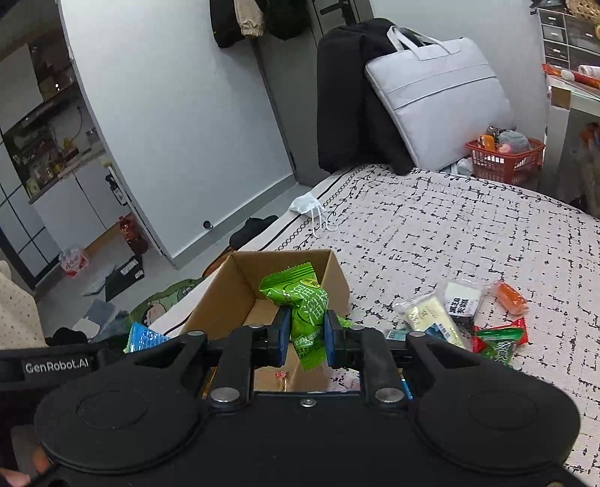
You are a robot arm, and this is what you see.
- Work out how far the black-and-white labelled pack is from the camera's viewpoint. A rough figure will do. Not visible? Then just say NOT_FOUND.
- 0.29 meters
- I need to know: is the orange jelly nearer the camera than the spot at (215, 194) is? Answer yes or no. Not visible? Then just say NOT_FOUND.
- yes
